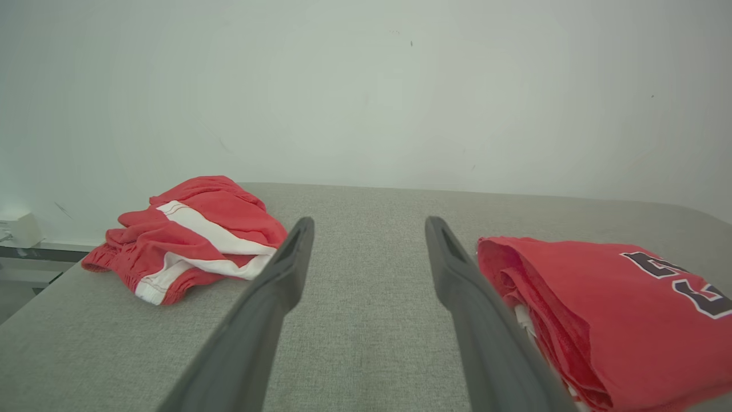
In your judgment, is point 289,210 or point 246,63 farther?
point 246,63

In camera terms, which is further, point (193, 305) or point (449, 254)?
point (193, 305)

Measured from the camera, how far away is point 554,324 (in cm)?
20.9

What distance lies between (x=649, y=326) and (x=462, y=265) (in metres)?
0.242

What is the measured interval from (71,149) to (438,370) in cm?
88.4

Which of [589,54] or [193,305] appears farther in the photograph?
[589,54]

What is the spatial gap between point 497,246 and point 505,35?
490 mm

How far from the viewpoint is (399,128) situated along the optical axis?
60.8 centimetres

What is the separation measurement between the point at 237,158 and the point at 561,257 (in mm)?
631

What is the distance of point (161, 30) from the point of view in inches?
20.23

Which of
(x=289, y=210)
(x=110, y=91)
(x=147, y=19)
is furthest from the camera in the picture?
(x=110, y=91)

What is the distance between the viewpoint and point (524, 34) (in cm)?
53.5

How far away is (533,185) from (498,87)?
10.14 inches

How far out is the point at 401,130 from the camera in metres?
0.611

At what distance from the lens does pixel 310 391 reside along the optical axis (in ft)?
0.611

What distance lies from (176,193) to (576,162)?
820 millimetres

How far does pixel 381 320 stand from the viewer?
232mm

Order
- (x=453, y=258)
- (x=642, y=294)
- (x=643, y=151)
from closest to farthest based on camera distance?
(x=453, y=258) → (x=642, y=294) → (x=643, y=151)

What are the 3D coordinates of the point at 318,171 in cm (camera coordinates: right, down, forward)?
(-11.2, -10.7, 64.7)

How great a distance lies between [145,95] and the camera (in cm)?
56.4

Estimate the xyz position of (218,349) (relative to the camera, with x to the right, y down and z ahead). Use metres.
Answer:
(-0.032, 0.028, 0.058)

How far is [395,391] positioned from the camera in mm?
188

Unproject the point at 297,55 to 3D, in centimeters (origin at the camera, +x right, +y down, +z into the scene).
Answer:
(-13.7, -32.3, 54.2)
